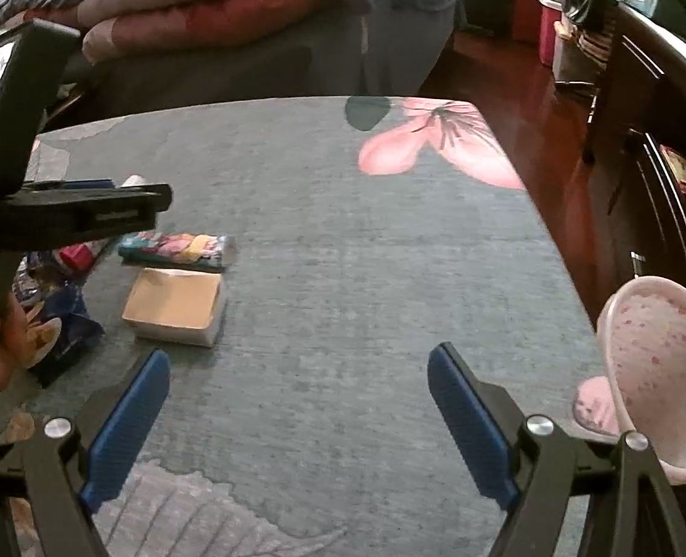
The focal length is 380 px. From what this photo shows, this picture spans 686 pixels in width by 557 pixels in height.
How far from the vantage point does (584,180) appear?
3.747 ft

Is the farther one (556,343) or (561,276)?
(561,276)

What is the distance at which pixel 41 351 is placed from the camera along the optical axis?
162mm

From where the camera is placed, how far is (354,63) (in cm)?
58.3

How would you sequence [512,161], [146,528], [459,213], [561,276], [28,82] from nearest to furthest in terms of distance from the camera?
1. [28,82]
2. [146,528]
3. [561,276]
4. [459,213]
5. [512,161]

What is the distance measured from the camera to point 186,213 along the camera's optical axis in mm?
251

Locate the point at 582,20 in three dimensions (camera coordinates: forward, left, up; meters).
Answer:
(1.062, -1.049, 1.027)

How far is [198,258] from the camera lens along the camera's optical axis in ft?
0.701

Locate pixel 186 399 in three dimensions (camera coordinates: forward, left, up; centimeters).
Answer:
(16.8, 7.5, -6.1)

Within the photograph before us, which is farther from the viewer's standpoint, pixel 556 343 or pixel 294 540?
pixel 556 343

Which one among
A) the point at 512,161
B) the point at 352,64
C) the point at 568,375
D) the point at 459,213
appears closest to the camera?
the point at 568,375

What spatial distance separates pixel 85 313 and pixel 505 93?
1.903 m

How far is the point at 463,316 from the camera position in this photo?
0.199m

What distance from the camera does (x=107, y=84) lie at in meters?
0.625

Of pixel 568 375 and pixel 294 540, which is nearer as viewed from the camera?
pixel 294 540

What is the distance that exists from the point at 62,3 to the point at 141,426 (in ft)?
3.368

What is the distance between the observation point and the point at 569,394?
0.546 ft

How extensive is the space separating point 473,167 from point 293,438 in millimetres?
240

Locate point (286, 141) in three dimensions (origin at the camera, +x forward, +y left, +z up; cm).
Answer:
(30.8, 4.7, 11.8)

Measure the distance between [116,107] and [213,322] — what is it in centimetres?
75.5

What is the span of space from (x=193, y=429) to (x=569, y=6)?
195.5 centimetres

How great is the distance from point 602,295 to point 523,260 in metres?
0.856

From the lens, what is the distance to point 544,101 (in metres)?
1.524
